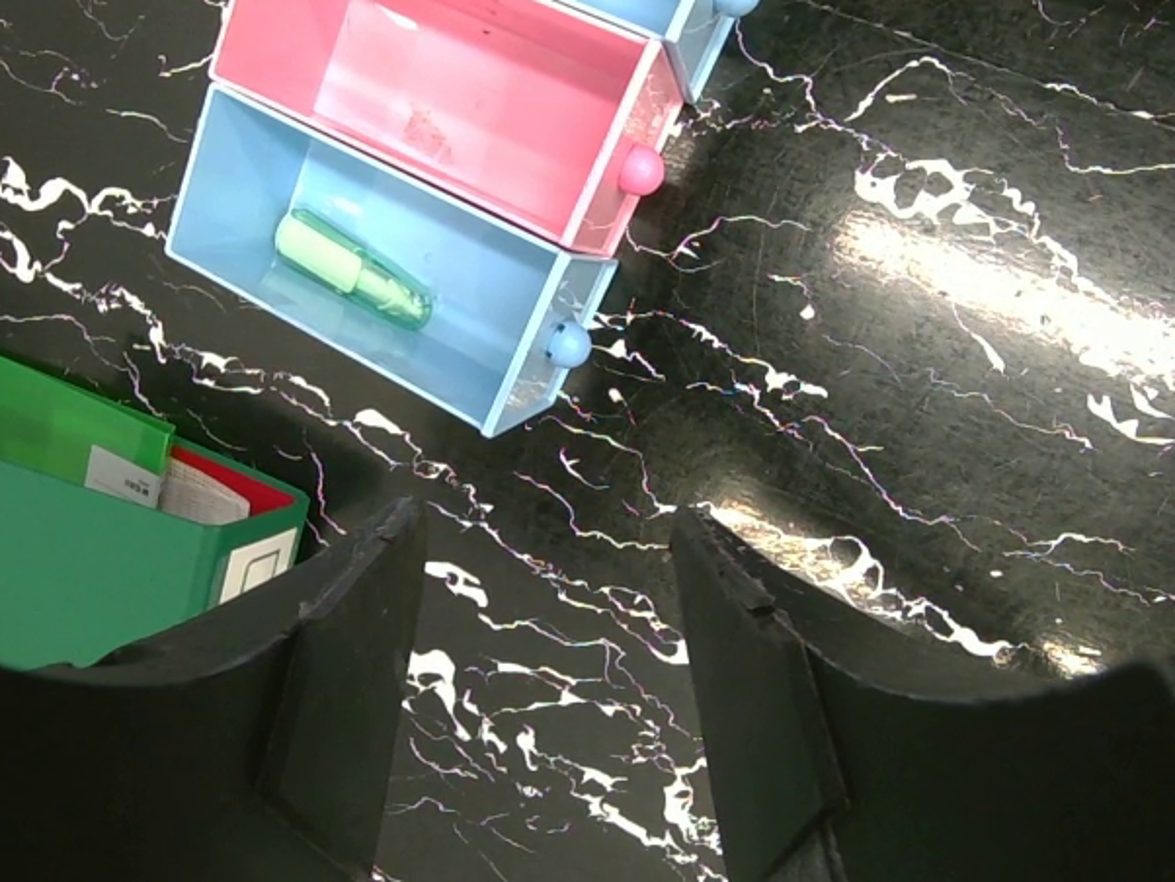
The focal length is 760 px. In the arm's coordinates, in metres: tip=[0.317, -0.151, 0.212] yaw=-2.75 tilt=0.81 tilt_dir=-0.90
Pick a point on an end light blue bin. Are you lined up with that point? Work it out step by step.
End light blue bin: pixel (520, 291)
Spot straight below the gripper: (678, 426)
Offset right in the picture ≈ -0.073 m
Offset up in the picture ≈ 0.060 m
Picture right, in the arm's axes = (cos(yaw), sin(yaw)) = (cos(-2.75), sin(-2.75)) = (-0.924, -0.382)
Picture up, in the arm's axes = (-sin(yaw), cos(yaw)) = (0.382, -0.924)
Move = offset right · picture right + offset up · picture up = -0.073 · (-0.924, -0.382) + 0.060 · (0.382, -0.924) = (0.090, -0.028) m
Target = tip + move = (0.317, -0.151) + (0.090, -0.028) = (0.407, -0.179) m
Distance to move = √(0.090² + (-0.028)²) = 0.094 m
Lined up (within 0.02 m)? 0.094 ≥ 0.02, so no
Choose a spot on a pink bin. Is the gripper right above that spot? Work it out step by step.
Pink bin: pixel (520, 102)
Spot straight below the gripper: (678, 426)
Offset right in the picture ≈ -0.072 m
Offset up in the picture ≈ 0.143 m
Picture right, in the arm's axes = (cos(yaw), sin(yaw)) = (cos(-2.75), sin(-2.75)) = (-0.924, -0.382)
Picture up, in the arm's axes = (-sin(yaw), cos(yaw)) = (0.382, -0.924)
Move = offset right · picture right + offset up · picture up = -0.072 · (-0.924, -0.382) + 0.143 · (0.382, -0.924) = (0.121, -0.105) m
Target = tip + move = (0.317, -0.151) + (0.121, -0.105) = (0.438, -0.256) m
Distance to move = √(0.121² + (-0.105)²) = 0.160 m
Lined up (within 0.02 m)? 0.160 ≥ 0.02, so no
